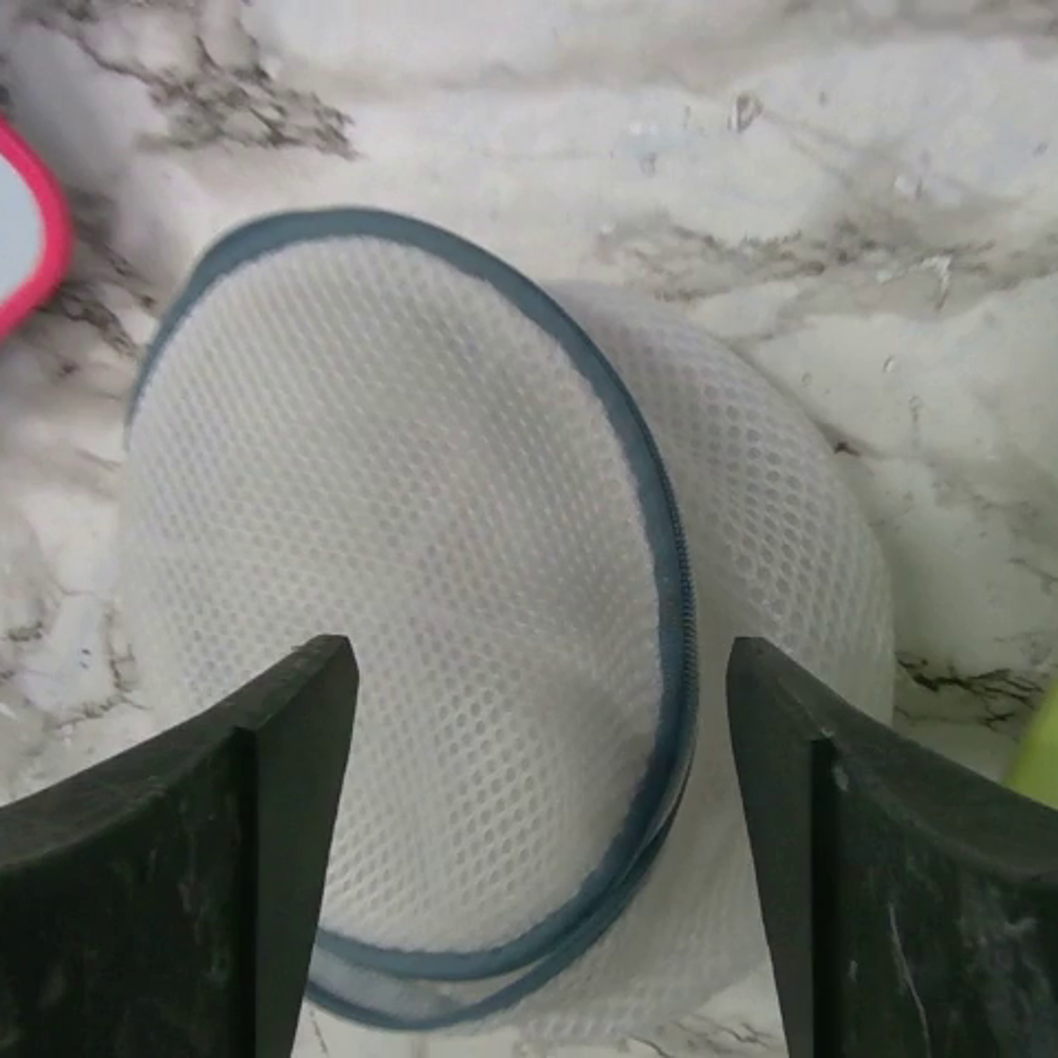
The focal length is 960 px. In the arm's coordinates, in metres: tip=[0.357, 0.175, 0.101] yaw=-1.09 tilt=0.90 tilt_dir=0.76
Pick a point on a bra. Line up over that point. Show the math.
Bra: at (400, 508)
Spot straight below the gripper: (592, 630)
Offset right in the image ~ -0.047 m
Offset up in the image ~ 0.022 m
Image right, in the arm's axes = (cos(yaw), sin(yaw)) = (cos(-1.09), sin(-1.09)) = (0.462, -0.887)
Image up, in the arm's axes = (-sin(yaw), cos(yaw)) = (0.887, 0.462)
Move = offset right * image right + offset up * image up = -0.047 * (0.462, -0.887) + 0.022 * (0.887, 0.462) = (-0.002, 0.052) m
Goal = tip + move = (0.357, 0.175) + (-0.002, 0.052) = (0.355, 0.227) m
Distance to move = sqrt((-0.002)**2 + 0.052**2) = 0.052 m
Lined up before moving (within 0.02 m)? 0.052 >= 0.02, so no
